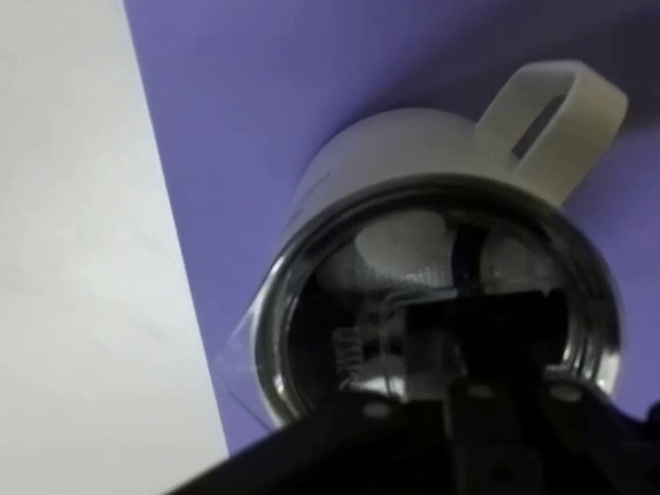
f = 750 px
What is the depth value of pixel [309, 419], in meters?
About 0.117 m.

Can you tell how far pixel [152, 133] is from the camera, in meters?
About 0.256 m.

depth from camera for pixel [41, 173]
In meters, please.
About 0.262 m.

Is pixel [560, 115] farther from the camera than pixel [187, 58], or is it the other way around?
Pixel [187, 58].

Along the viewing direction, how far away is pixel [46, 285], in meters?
About 0.276 m.

